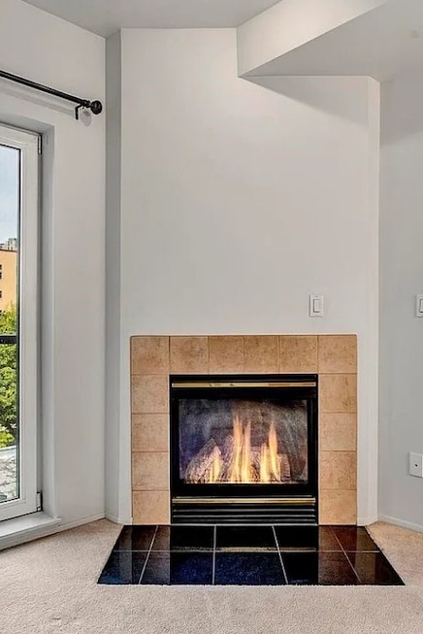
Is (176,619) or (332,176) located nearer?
(176,619)

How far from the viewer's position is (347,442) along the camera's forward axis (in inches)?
124

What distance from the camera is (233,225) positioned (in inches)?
124

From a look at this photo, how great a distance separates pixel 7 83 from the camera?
280 centimetres

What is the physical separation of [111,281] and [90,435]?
839mm

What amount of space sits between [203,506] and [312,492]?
59 centimetres

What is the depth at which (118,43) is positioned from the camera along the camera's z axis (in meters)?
3.16

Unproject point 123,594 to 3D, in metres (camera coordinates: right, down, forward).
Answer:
(-0.35, 1.09, 2.32)

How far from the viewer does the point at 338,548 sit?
2.81 meters

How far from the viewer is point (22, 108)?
288 centimetres

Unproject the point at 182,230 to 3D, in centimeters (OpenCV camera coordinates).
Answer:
(-15, -46, 315)

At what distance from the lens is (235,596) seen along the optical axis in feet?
7.58

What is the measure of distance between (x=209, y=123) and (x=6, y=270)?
131 centimetres

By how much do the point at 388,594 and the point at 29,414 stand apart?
190cm

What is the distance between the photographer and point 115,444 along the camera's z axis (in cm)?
318

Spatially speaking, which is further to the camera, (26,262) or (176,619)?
(26,262)

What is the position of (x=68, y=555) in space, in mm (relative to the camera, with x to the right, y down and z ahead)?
(-657, 1096, 2709)

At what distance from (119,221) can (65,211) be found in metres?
0.28

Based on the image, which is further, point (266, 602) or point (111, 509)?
point (111, 509)

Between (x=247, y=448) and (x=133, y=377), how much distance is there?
74 cm

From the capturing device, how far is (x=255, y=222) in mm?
3159
